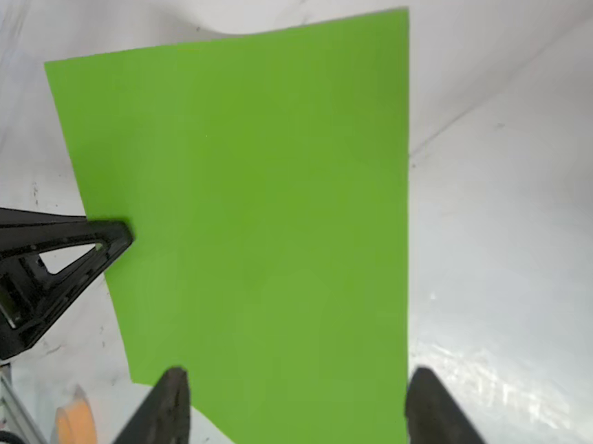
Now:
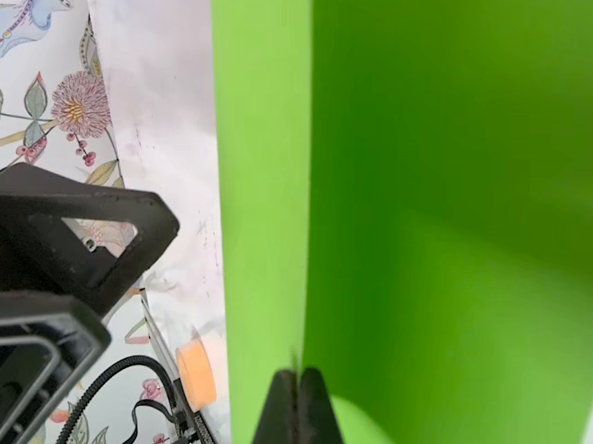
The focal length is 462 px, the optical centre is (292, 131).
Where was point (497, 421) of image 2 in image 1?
[342, 365]
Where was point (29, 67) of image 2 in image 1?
out of view
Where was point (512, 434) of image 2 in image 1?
[351, 369]
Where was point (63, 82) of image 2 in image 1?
out of view
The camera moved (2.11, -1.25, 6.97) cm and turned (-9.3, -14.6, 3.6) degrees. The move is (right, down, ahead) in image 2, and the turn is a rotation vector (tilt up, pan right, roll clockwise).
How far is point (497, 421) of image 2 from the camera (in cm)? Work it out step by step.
In image 1: (342, 365)
Lens distortion: small, but non-square pixels can throw off triangulation
Depth ≈ 11.3 cm
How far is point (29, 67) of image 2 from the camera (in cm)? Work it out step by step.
In image 1: out of view, so can't triangulate
Depth ≈ 63.4 cm
